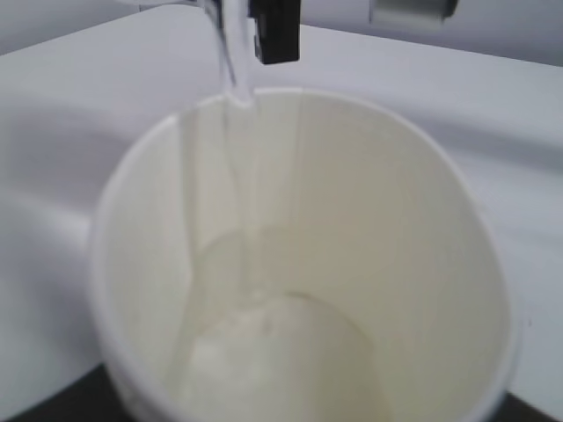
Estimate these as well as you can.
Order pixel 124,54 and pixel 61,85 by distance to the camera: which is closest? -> pixel 61,85
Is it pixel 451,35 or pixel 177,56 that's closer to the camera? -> pixel 177,56
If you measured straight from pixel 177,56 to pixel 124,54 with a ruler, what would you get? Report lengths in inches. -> 2.3 inches
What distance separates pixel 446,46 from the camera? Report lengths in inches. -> 28.5 inches
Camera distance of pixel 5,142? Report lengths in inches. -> 12.4 inches
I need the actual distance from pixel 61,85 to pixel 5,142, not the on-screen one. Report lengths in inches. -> 4.2 inches
